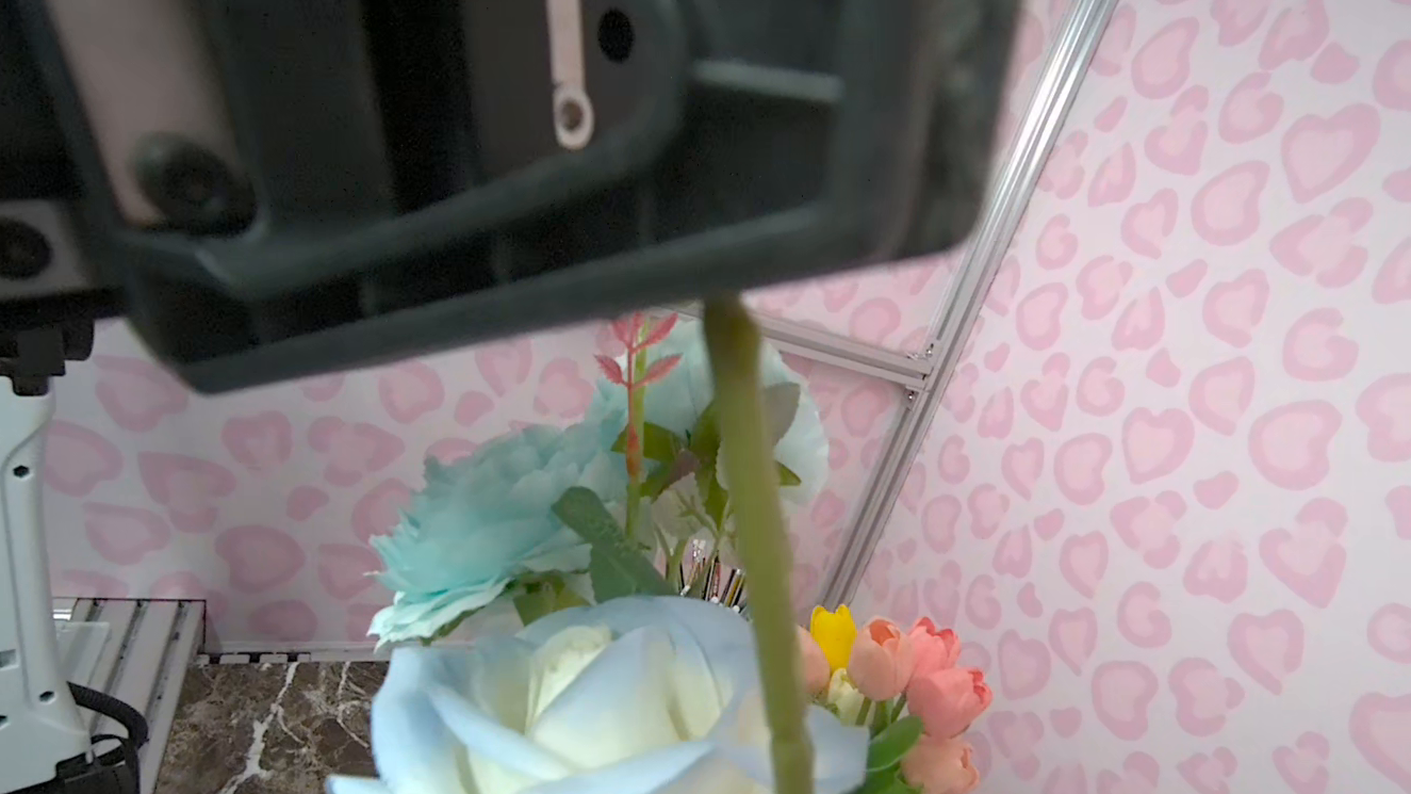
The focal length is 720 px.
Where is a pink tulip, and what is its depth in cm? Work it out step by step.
Location: (951, 694)
Endpoints: (914, 713), (990, 691)
Apparent size = sqrt((990 - 914)^2 + (713 - 691)^2) = 79 px
Actual size ≈ 4.3 cm
Depth = focal length * actual size / apparent size = 720 * 4.3 / 79 = 39.2 cm
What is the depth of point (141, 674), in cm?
60.5
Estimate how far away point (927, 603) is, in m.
0.921
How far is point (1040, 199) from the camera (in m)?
0.829
